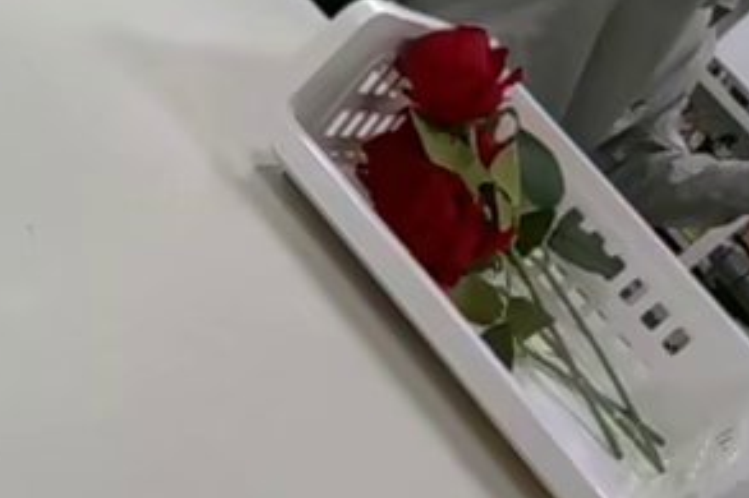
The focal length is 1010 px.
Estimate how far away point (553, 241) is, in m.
0.791
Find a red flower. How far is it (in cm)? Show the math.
Position in the image: (448, 77)
Edge pixels: (413, 96), (504, 50)
Span in pixels = √((504 - 413)² + (96 - 50)²) = 102 px
True span ≈ 6.8 cm
Distance from the camera = focal length · true span / span in pixels = 1010 · 6.8 / 102 = 67.3 cm
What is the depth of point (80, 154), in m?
0.485
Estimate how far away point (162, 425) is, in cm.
39.0
